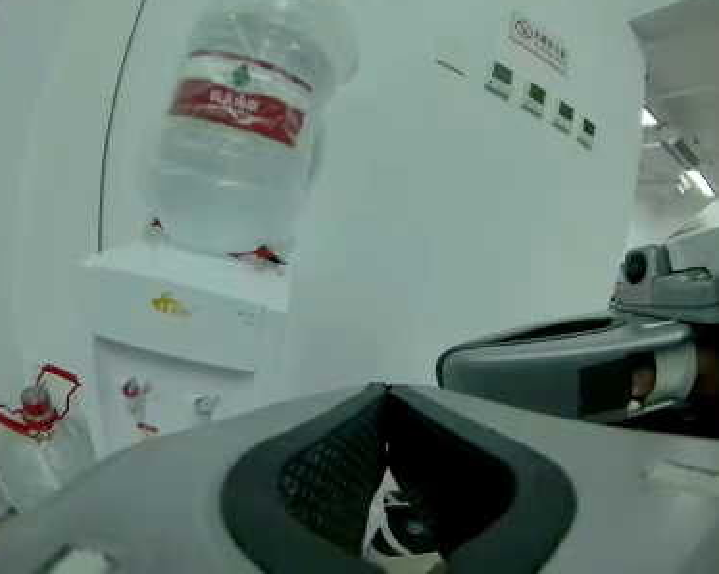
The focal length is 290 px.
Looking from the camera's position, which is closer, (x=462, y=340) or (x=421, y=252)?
(x=421, y=252)

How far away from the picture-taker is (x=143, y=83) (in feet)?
1.437

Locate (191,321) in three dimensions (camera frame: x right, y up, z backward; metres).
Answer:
(-0.215, -0.048, -0.350)

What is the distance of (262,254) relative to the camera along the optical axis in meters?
0.445

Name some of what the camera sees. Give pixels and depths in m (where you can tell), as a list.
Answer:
- dispenser (175, 327): 0.348 m
- big clear water bottle (245, 116)

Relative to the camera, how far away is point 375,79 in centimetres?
55.3

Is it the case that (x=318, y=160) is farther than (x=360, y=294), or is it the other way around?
(x=360, y=294)

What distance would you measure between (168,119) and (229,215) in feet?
0.532

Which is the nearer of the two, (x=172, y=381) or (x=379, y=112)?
(x=172, y=381)

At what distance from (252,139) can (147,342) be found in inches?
11.95

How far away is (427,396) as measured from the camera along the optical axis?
0.338 ft

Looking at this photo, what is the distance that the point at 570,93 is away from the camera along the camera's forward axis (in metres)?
0.656

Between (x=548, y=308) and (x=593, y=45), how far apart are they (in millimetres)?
973

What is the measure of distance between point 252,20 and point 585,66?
1.060m

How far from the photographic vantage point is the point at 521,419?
0.074 meters

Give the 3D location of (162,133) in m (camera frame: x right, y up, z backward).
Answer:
(-0.278, 0.203, -0.327)

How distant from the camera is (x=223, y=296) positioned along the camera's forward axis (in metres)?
0.351

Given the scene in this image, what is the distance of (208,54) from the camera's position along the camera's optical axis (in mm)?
286
